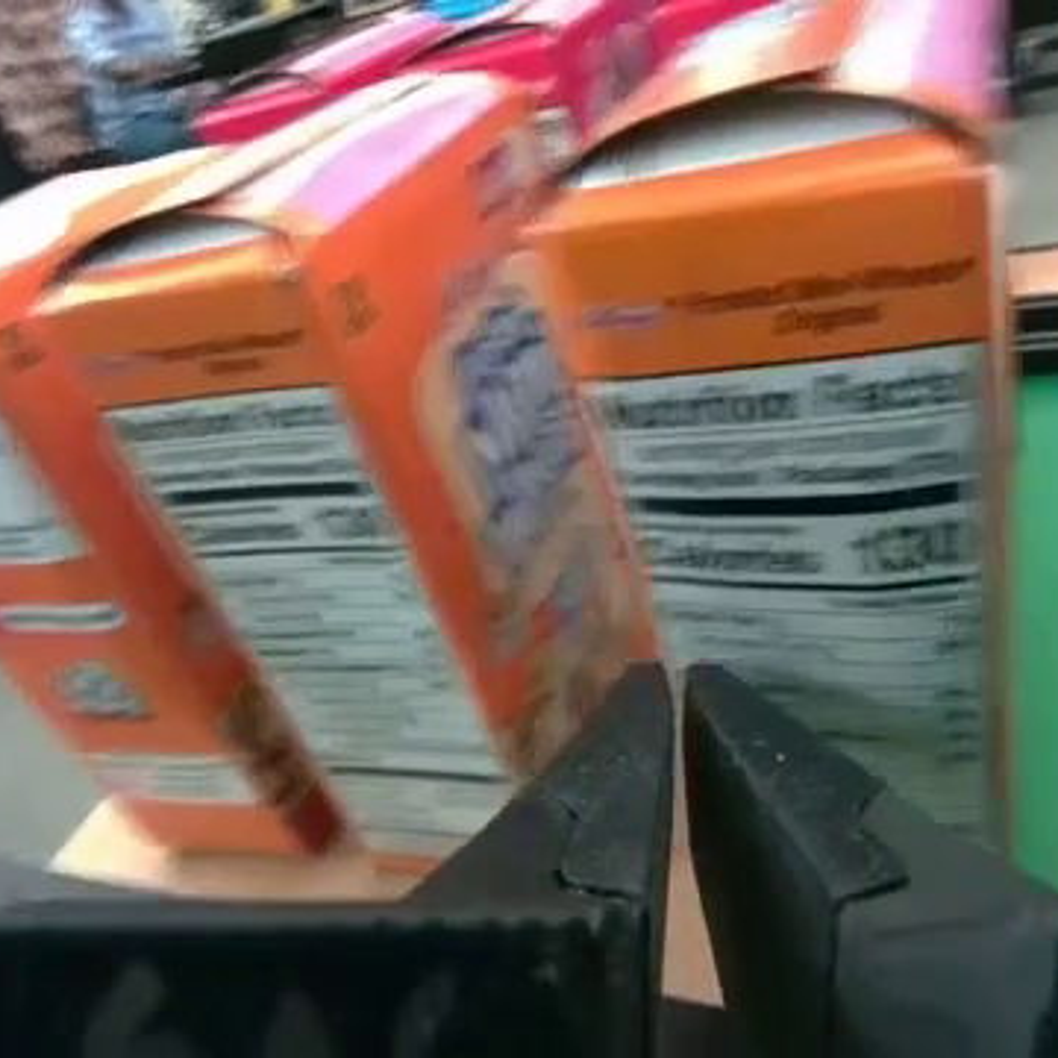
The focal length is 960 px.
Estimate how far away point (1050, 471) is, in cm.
46.0
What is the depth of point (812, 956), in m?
0.062
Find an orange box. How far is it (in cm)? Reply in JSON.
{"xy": [768, 236], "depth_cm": 8.3}
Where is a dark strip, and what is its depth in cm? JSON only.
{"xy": [944, 495], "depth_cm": 9.5}
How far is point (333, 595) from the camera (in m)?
0.136
